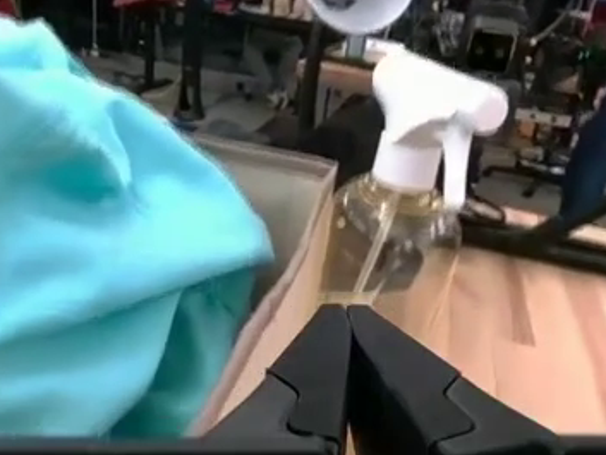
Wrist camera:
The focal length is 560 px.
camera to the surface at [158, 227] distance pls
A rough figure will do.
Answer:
around 23 cm
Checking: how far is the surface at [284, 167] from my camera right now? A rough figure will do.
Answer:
around 33 cm
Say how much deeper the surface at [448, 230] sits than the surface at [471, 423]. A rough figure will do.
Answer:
around 23 cm
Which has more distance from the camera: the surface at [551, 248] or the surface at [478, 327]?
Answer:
the surface at [551, 248]
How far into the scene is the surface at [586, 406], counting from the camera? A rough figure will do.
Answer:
around 50 cm
